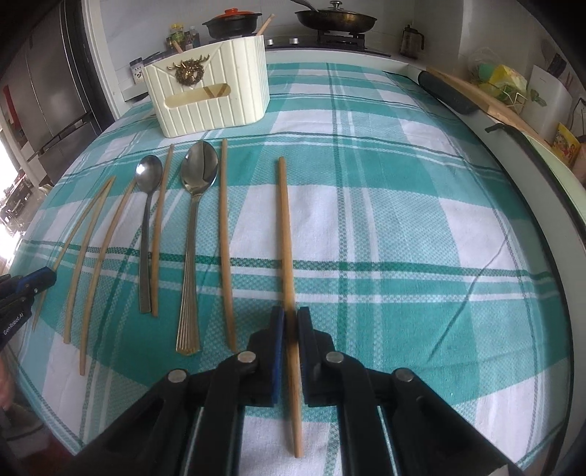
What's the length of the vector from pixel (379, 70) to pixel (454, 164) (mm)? About 527 mm.
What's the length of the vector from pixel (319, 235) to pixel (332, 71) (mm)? About 561 mm.
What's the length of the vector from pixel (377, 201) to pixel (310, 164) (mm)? About 75 mm.
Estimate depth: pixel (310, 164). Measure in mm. 207 mm, roughly.
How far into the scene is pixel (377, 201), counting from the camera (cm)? It's about 17.6 cm away.
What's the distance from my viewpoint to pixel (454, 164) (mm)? 210 mm, roughly.
